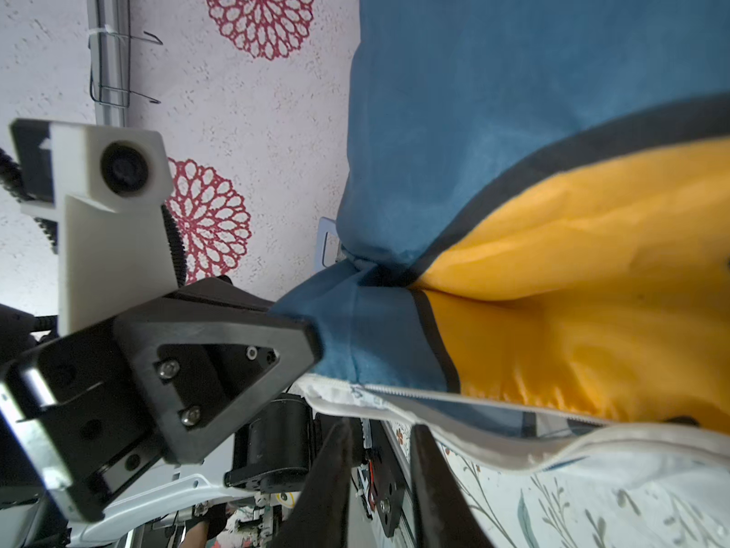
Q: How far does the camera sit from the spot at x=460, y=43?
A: Around 7.6cm.
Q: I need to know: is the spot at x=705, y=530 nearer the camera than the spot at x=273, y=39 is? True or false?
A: True.
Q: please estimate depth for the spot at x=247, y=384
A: Around 13.8cm.
